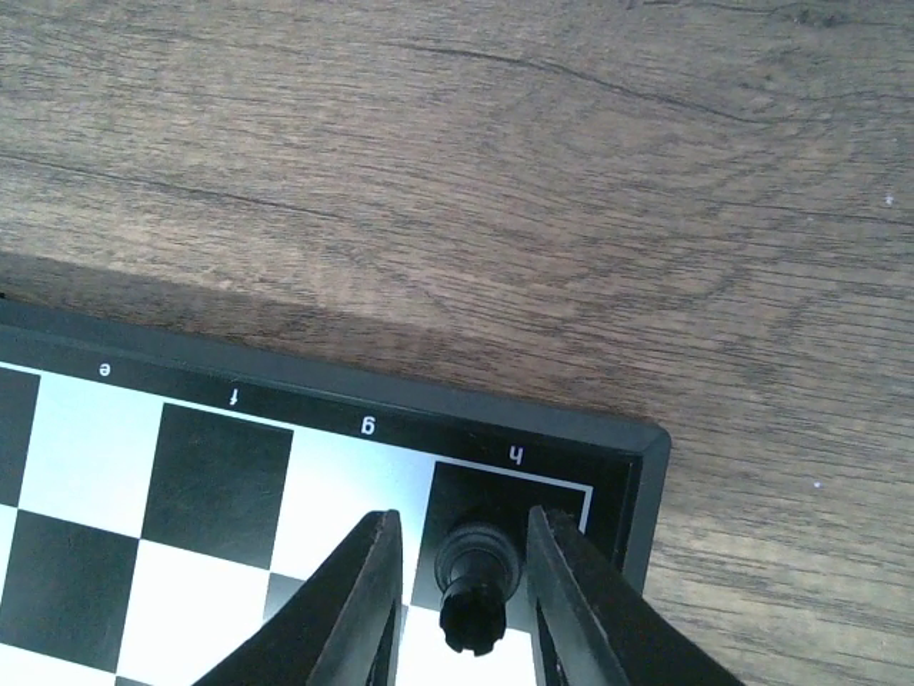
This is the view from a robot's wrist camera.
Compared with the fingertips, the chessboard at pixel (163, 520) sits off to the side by seven centimetres left.
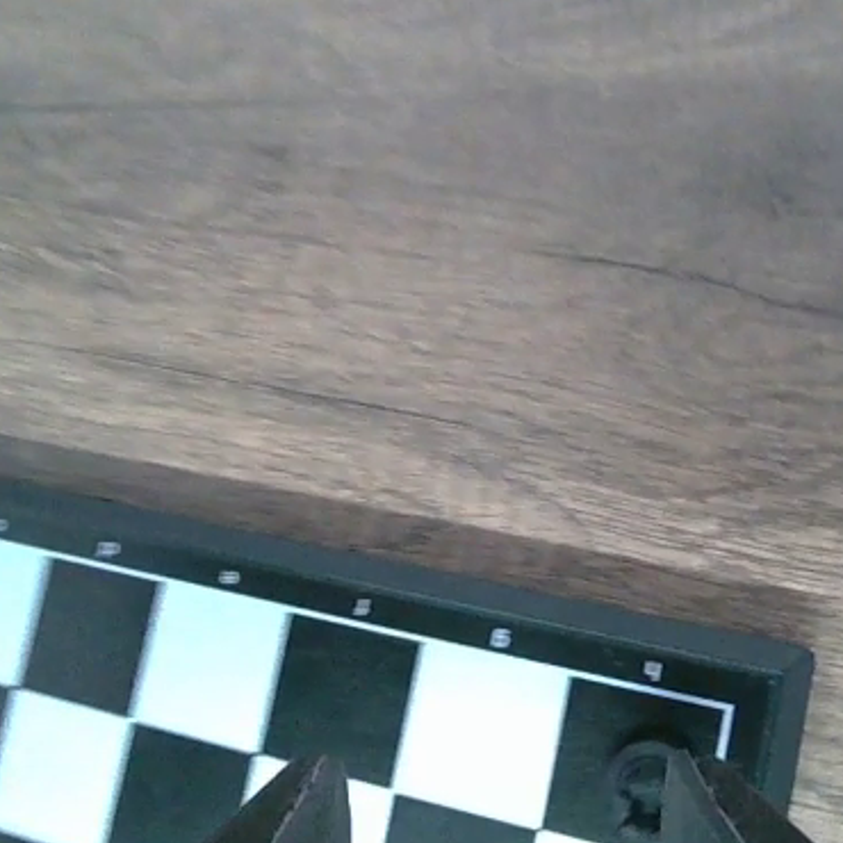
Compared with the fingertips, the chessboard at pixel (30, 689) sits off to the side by eleven centimetres left.
